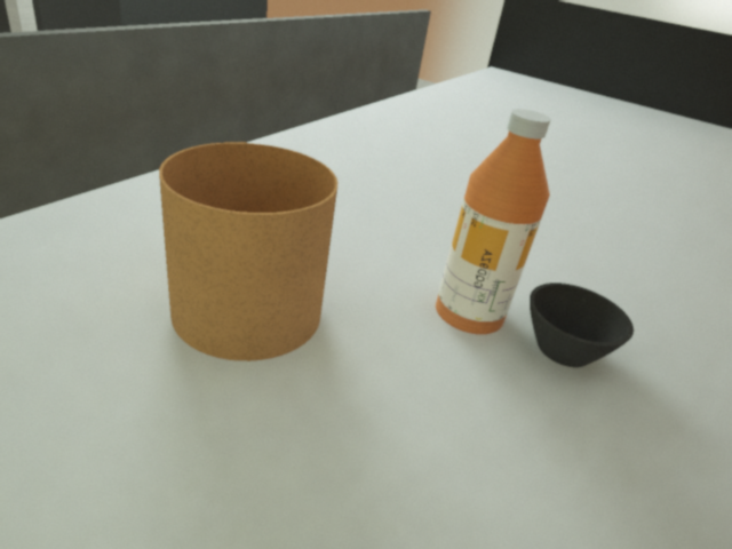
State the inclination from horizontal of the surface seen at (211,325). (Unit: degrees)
89 deg
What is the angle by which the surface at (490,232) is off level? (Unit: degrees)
90 deg
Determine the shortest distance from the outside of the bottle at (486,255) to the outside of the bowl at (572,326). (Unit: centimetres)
1.2 centimeters
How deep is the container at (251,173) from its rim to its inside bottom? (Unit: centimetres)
12.3 centimeters
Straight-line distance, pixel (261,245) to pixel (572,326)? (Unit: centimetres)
30.2 centimeters
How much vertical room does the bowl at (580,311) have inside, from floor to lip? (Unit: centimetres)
3.8 centimeters
